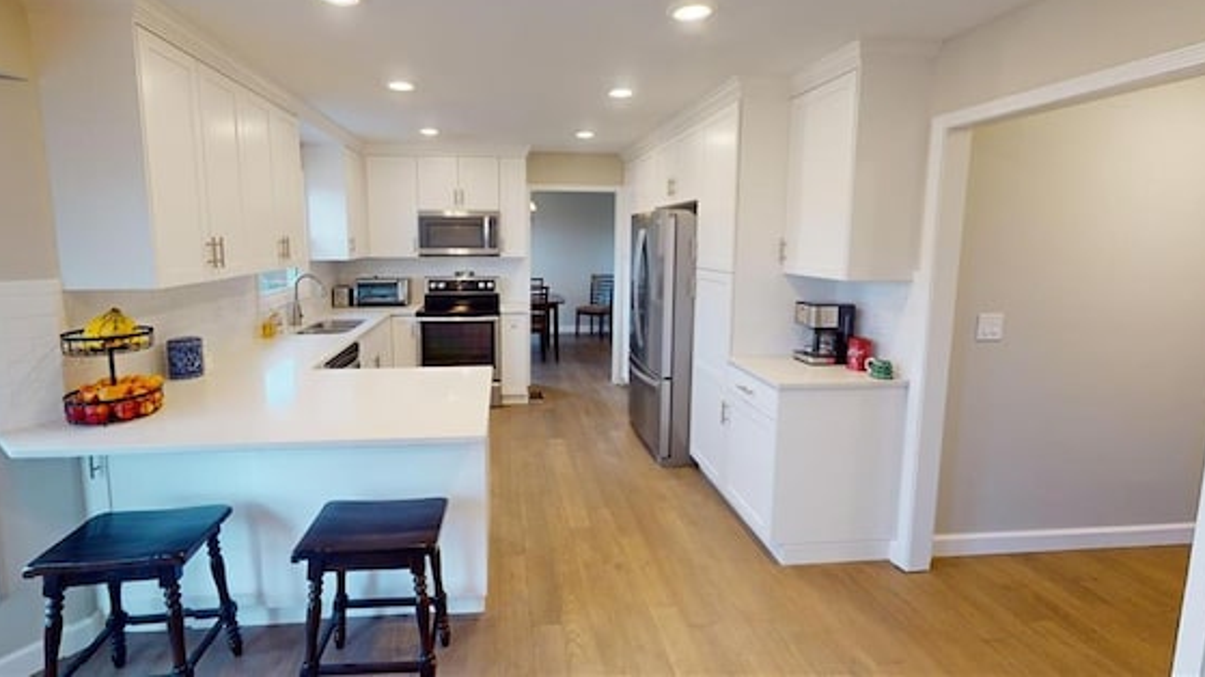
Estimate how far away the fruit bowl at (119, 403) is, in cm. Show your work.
Opposite edges: (62, 407), (164, 393)
Physical size ≈ 36.0 cm
Size in the image = √((164 - 62)² + (407 - 393)²) = 103 px
Focal length ≈ 530 px
Depth = focal length × physical size / size in the image = 530 × 36.0 / 103 = 185.2 cm
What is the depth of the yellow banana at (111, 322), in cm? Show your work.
Opposite edges: (82, 330), (138, 324)
Physical size ≈ 20.1 cm
Size in the image = √((138 - 82)² + (330 - 324)²) = 56 px
Depth = focal length × physical size / size in the image = 530 × 20.1 / 56 = 190.2 cm
